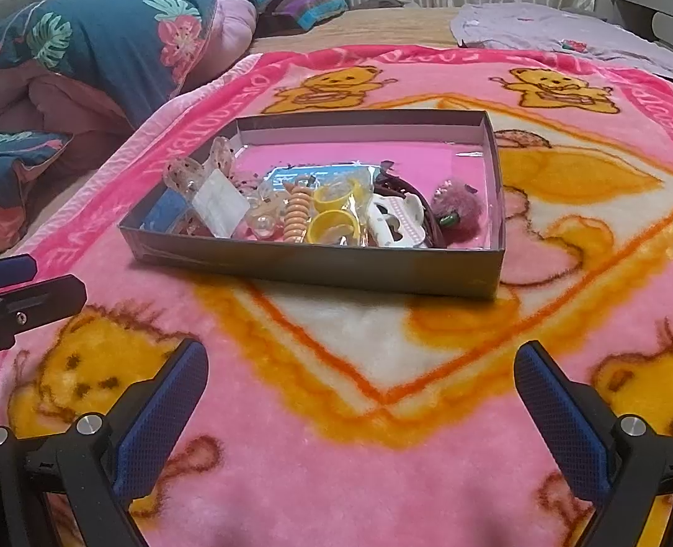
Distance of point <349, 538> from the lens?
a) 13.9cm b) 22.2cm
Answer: a) 13.9cm
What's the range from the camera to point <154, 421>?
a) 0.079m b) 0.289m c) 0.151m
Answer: a) 0.079m
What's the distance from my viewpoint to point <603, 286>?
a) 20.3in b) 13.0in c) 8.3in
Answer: c) 8.3in
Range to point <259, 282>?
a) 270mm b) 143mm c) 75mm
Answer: a) 270mm
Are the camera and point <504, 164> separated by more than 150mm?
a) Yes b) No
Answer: a) Yes
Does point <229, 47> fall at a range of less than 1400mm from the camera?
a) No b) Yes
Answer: b) Yes
